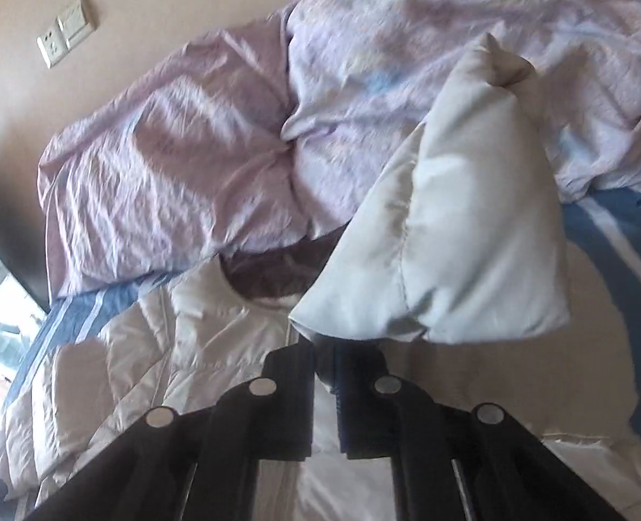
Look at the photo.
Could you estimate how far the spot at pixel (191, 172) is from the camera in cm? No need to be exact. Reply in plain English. Around 39 centimetres.
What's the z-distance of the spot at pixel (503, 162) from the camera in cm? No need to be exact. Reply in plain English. 7 centimetres or so.
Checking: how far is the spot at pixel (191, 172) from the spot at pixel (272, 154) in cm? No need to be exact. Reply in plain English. Around 11 centimetres.
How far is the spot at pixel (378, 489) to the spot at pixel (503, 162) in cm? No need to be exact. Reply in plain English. It comes to 21 centimetres.
